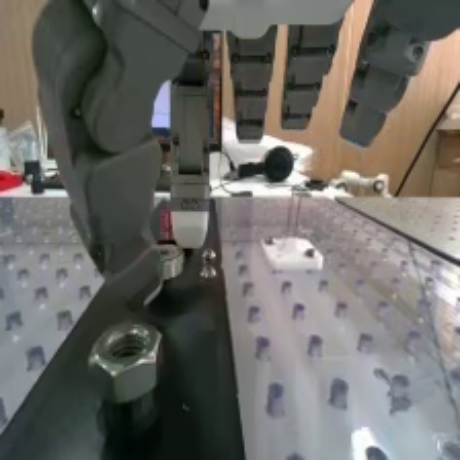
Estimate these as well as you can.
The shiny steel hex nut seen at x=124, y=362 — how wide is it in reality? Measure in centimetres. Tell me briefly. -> 1.8 cm
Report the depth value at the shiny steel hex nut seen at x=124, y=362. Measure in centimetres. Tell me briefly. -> Roughly 7.4 cm from the viewpoint.
